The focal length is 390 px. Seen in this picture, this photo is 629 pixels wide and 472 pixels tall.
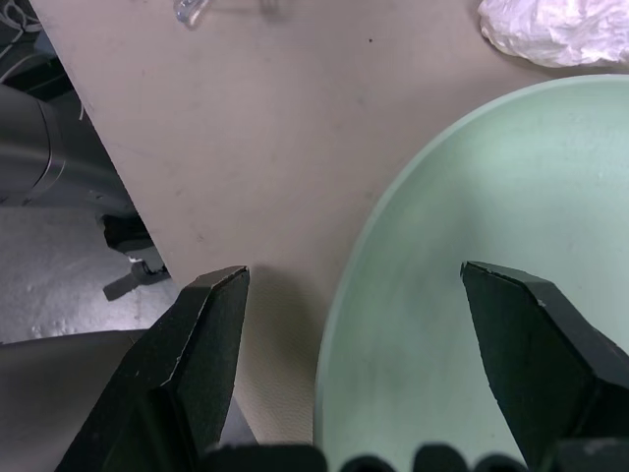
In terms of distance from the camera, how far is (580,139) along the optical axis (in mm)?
114

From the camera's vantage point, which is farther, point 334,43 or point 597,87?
point 334,43

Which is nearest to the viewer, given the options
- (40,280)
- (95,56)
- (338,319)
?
(338,319)

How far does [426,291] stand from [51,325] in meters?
0.89

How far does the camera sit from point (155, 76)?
0.13 metres

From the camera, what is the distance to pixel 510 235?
116 mm

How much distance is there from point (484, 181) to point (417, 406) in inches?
2.64

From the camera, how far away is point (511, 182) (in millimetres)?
115

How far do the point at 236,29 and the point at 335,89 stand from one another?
4.0 centimetres

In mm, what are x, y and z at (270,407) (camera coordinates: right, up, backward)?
(-11, -48, -108)

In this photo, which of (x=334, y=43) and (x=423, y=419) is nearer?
(x=423, y=419)

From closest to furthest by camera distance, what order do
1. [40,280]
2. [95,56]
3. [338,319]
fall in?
[338,319] < [95,56] < [40,280]

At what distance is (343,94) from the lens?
13.1 cm

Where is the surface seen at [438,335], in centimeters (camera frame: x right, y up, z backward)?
(3.6, -2.8, -10.8)

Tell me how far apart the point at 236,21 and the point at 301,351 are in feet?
0.36

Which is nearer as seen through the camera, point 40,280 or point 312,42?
point 312,42

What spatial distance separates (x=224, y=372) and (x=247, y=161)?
2.59 inches

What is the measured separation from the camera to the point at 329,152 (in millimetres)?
125

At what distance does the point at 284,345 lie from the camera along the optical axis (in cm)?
11.1

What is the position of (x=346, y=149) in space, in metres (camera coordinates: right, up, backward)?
(0.012, 0.028, -0.126)

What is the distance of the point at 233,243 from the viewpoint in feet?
0.38

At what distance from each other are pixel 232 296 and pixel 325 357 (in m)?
0.03

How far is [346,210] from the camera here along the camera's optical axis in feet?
0.40
